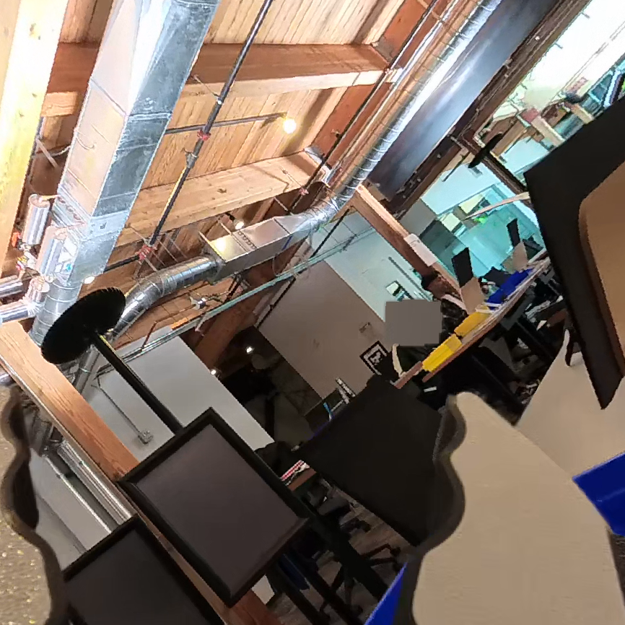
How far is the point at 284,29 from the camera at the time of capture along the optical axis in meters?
5.065

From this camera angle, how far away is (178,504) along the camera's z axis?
1010mm

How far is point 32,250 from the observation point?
3268mm

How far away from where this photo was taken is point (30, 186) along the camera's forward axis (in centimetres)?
357.8
